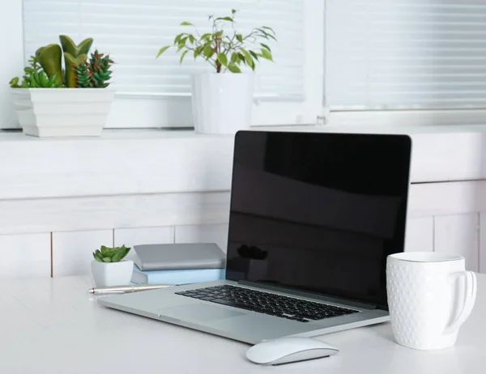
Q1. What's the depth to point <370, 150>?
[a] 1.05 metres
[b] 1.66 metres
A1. [b] 1.66 metres

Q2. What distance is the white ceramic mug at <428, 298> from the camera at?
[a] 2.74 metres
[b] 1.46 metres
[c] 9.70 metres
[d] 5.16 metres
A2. [b] 1.46 metres

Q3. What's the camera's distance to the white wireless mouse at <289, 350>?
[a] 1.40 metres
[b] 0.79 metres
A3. [a] 1.40 metres

